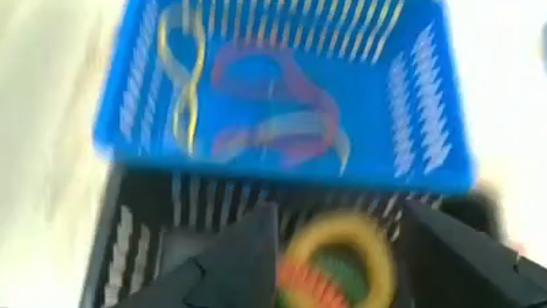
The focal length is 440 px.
How far back from the lens is the spot at pixel (236, 31) in centimeters? Answer: 25.0
For my depth test, please say which of the spot at pixel (285, 178) and the spot at pixel (505, 42) is the farther object. Answer: spot at pixel (505, 42)
Which of these two is further from the camera: the spot at pixel (234, 216), the spot at pixel (485, 116)? Answer: spot at pixel (485, 116)
Measure how far the spot at pixel (485, 116) and the spot at pixel (234, 216) are from each other. In centimeters, please. Answer: 17.2
Which has the larger depth value, the spot at pixel (388, 282) or the spot at pixel (99, 137)? Answer: spot at pixel (388, 282)
I'd like to know the distance between the spot at pixel (236, 31) and the spot at pixel (99, 137). In centimeters, please. Answer: 11.7
